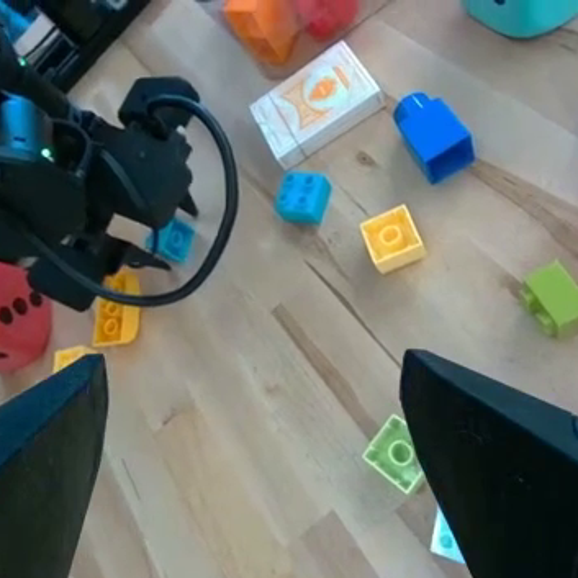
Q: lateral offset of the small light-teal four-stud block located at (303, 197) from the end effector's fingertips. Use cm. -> Right: 5.3 cm.
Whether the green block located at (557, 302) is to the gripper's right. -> Yes.
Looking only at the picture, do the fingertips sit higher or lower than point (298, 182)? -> Lower.
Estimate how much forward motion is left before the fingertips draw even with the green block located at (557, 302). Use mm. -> 161 mm.
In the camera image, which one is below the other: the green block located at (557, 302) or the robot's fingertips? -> The robot's fingertips.
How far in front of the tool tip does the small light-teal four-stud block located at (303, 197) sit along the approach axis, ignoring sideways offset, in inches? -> 11.5 in.
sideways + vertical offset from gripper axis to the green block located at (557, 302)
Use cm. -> Right: 16.8 cm; down: 4.7 cm.
